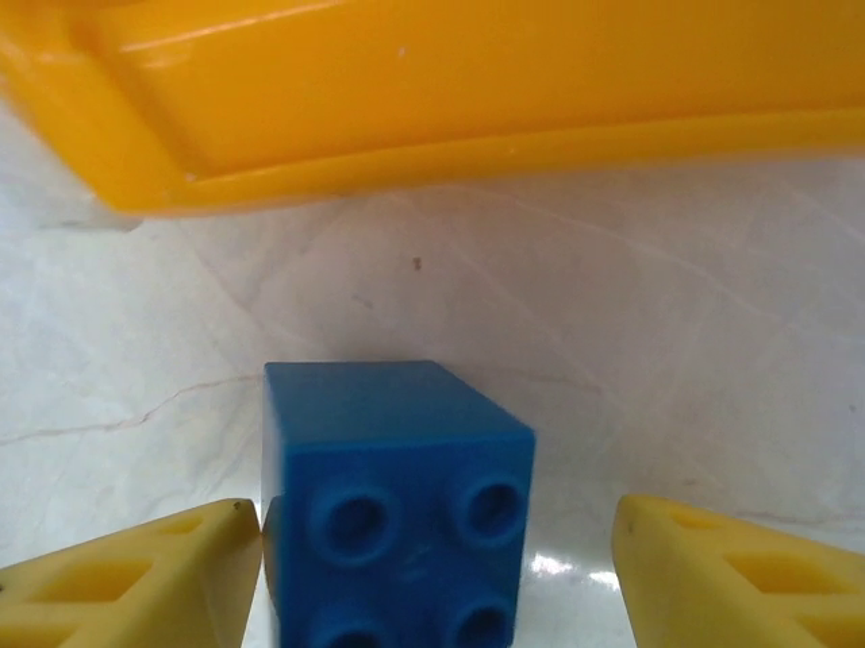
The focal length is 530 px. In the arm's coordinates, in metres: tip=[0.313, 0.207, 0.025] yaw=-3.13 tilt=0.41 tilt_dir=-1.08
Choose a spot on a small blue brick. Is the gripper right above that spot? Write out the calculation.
Small blue brick: pixel (398, 471)
Spot straight below the gripper: (434, 525)
Offset right in the picture: about 0.001 m
Offset up in the picture: about 0.019 m
Picture right, in the arm's axes = (cos(yaw), sin(yaw)) = (cos(-3.13), sin(-3.13)) = (-1.000, -0.012)
Picture up, in the arm's axes = (-sin(yaw), cos(yaw)) = (0.012, -1.000)
Move = offset right * picture right + offset up * picture up = 0.001 * (-1.000, -0.012) + 0.019 * (0.012, -1.000) = (-0.001, -0.019) m
Target = tip + move = (0.313, 0.207) + (-0.001, -0.019) = (0.312, 0.188) m
Distance to move = sqrt((-0.001)^2 + (-0.019)^2) = 0.019 m
Lined up (within 0.02 m)? 0.019 < 0.02, so yes
